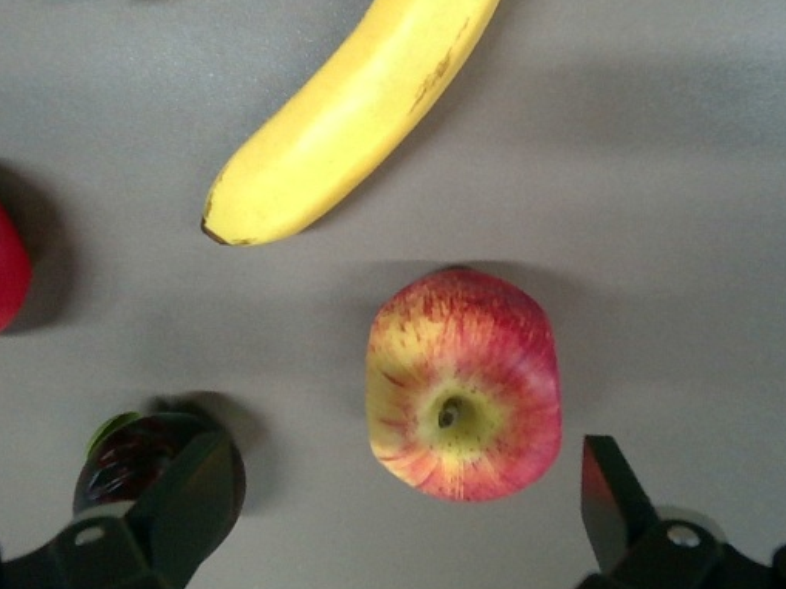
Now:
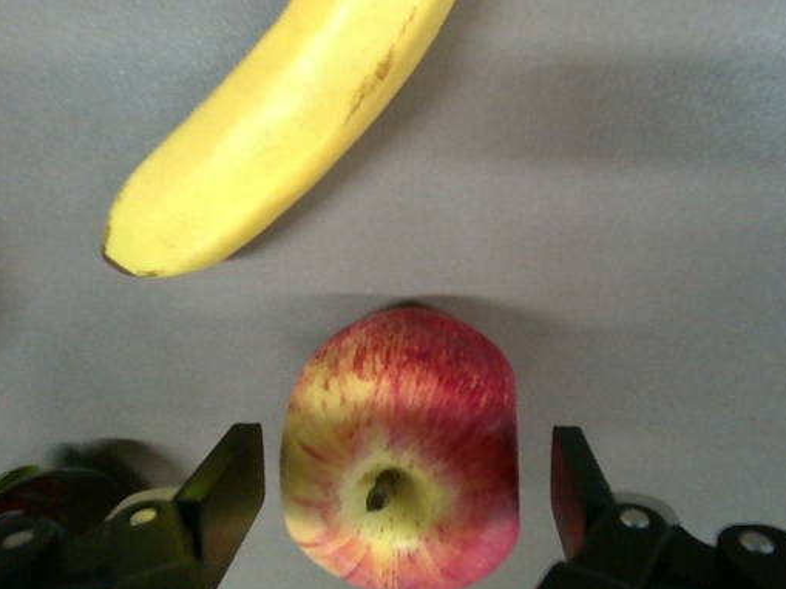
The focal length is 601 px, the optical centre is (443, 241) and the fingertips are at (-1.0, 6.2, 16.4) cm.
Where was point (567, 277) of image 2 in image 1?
[591, 242]
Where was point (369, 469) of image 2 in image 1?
[440, 393]
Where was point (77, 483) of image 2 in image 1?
[175, 423]
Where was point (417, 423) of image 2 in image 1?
[479, 354]
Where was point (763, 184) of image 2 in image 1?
[756, 159]
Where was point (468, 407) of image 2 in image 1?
[519, 340]
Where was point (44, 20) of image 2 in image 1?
[146, 33]
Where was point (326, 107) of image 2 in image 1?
[395, 99]
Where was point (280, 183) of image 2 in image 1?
[356, 162]
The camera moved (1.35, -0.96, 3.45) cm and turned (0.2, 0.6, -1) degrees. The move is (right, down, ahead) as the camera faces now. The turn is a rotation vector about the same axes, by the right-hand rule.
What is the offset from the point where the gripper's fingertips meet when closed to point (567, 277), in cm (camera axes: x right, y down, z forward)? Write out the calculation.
Match in image 1: (591, 242)
Lens distortion: small
Without the rotation = (591, 242) rotated by (-0.2, -0.6, 1) degrees = (584, 247)
Disparity in y = 247 - 277 = -30 px
Pixels from centre = 247 - 241 = 6 px
Depth = (focal length * move down - pixels from centre * move ahead) / disparity = (601 * (-0.96) - 6 * 3.45) / (-30) = (-576.96 - 20.7) / (-30) = -597.66 / (-30) = 19.9 cm
Right of the camera = (x - centre x) * depth / focal length = (567 - 443) * 19.9 / 601 = 4.1 cm
Down from the camera = (y - centre y) * depth / focal length = (277 - 241) * 19.9 / 601 = 1.2 cm
From the fingertips = (right, down, depth) - fingertips = (4.1, 1.2, 19.9) - (-1.0, 6.2, 16.4) = (5.1, -5.0, 3.5) cm
Between the fingers? no
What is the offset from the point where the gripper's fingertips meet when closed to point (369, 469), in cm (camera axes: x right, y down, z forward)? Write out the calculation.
Match in image 1: (440, 393)
Lens distortion: small
Without the rotation = (440, 393) rotated by (-0.2, -0.6, 1) degrees = (431, 395)
Disparity in y = 395 - 469 = -74 px
Pixels from centre = 395 - 241 = 154 px
Depth = (focal length * move down - pixels from centre * move ahead) / disparity = (601 * (-0.96) - 154 * 3.45) / (-74) = (-576.96 - 531.3) / (-74) = -1108.26 / (-74) = 15.0 cm
Right of the camera = (x - centre x) * depth / focal length = (369 - 443) * 15.0 / 601 = -1.8 cm
Down from the camera = (y - centre y) * depth / focal length = (469 - 241) * 15.0 / 601 = 5.7 cm
From the fingertips = (right, down, depth) - fingertips = (-1.8, 5.7, 15.0) - (-1.0, 6.2, 16.4) = (-0.8, -0.5, -1.4) cm
Between the fingers? yes
